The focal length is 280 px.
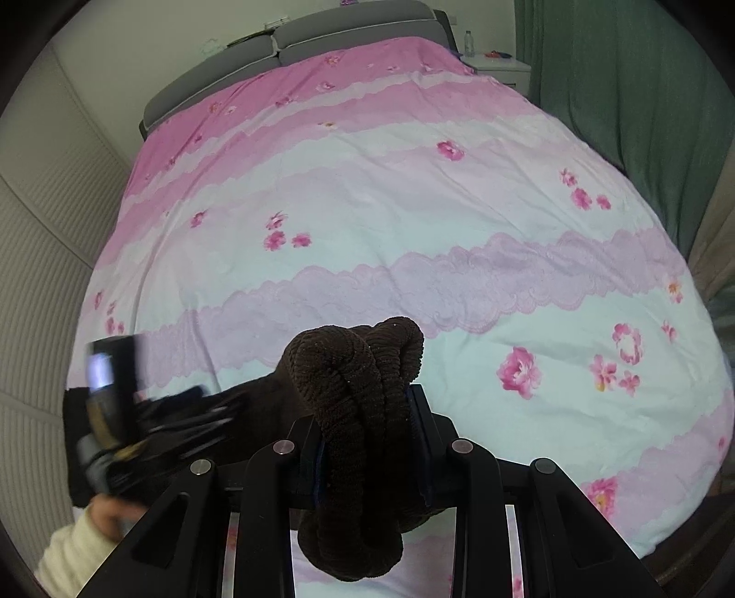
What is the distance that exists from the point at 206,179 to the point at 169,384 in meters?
0.572

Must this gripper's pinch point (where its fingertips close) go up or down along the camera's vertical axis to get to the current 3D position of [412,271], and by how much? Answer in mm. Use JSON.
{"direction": "up", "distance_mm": 104}

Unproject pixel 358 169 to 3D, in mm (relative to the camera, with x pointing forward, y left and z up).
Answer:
(511, 26, 291)

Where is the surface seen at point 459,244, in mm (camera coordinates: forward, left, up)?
(408, -134, 110)

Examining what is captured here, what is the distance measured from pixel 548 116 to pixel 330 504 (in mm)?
870

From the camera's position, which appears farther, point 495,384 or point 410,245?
point 410,245

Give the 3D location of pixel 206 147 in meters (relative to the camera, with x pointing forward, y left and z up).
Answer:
(0.765, 0.599, 0.613)

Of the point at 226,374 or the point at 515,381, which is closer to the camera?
the point at 515,381

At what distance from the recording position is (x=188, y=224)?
55.5 centimetres

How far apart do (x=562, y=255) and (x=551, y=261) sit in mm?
29

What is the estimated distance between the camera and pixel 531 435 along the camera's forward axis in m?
0.303

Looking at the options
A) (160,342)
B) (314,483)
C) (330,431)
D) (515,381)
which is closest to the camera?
(314,483)

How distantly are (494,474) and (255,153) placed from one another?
2.727ft

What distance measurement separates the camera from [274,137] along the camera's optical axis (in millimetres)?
656

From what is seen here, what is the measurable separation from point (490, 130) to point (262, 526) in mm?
724

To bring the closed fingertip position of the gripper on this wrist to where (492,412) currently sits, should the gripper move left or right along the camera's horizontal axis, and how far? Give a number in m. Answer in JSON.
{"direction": "right", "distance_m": 0.156}

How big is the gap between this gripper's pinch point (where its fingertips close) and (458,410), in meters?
0.253

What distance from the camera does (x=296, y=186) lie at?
0.519 m

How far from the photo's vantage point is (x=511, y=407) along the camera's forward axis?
0.326 m

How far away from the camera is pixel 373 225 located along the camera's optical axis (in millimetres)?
446

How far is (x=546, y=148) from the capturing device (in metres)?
0.450

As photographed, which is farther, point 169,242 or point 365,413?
point 169,242

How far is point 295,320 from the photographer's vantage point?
1.329 ft

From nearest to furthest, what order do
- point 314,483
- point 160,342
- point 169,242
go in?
point 314,483
point 160,342
point 169,242

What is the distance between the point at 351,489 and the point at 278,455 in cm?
3.0

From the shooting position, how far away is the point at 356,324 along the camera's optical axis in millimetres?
399

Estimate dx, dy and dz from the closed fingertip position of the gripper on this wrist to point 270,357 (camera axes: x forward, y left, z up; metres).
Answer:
(0.265, 0.148, -0.023)
